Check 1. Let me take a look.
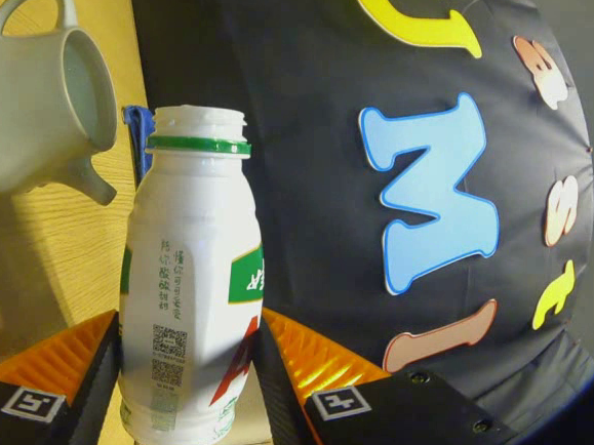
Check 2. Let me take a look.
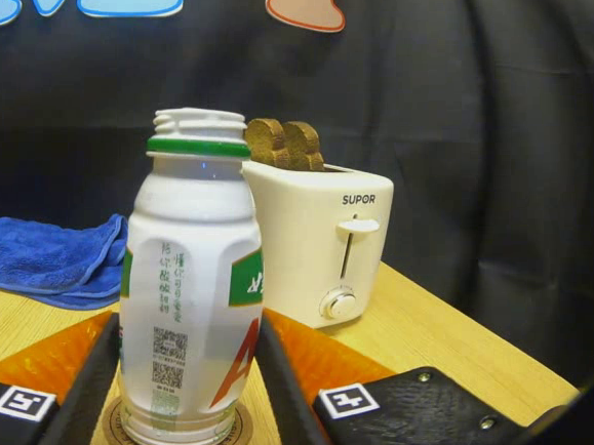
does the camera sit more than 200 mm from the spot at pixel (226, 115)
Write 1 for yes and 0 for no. 0
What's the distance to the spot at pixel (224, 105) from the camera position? about 404 mm
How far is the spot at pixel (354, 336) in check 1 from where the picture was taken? about 585 mm
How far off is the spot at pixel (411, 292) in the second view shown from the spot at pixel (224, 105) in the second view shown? about 382 mm
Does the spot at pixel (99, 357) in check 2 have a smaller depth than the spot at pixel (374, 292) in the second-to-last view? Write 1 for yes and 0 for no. 1
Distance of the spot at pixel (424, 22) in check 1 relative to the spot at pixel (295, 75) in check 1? about 332 mm
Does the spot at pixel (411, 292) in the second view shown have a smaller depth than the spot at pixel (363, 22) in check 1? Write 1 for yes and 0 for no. 1
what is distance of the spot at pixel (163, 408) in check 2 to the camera about 111 mm
